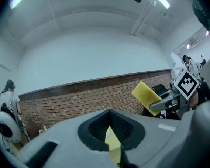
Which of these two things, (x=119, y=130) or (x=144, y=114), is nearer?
(x=119, y=130)

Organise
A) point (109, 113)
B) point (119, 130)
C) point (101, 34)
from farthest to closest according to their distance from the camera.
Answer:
point (101, 34), point (109, 113), point (119, 130)

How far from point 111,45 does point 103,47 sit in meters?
0.188

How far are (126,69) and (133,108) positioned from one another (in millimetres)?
753

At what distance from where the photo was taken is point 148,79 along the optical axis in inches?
45.76

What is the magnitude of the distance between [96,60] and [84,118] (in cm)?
96.3

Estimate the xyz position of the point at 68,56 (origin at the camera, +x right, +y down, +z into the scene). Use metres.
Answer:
(-0.675, -0.518, 0.870)

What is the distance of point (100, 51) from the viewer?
3.197 ft

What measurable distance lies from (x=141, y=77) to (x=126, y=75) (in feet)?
1.360

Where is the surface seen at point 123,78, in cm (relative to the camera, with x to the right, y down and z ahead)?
(35.7, -11.0, 106.4)

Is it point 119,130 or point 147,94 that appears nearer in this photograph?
point 119,130

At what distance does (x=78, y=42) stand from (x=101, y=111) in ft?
4.605

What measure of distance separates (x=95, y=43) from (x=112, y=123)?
1325 mm

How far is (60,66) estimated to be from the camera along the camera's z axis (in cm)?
80.7

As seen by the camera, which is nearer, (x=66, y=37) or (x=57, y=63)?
(x=57, y=63)

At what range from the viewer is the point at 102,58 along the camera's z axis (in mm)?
942

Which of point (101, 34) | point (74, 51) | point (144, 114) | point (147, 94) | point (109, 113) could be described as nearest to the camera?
point (109, 113)

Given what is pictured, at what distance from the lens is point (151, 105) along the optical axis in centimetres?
16.4

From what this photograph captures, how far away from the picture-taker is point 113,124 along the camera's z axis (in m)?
0.093

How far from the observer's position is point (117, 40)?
1.129 meters

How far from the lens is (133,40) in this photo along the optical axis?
1241 mm

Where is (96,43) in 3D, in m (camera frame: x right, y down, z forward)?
(-0.191, -0.844, 1.011)

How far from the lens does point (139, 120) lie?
0.060 m
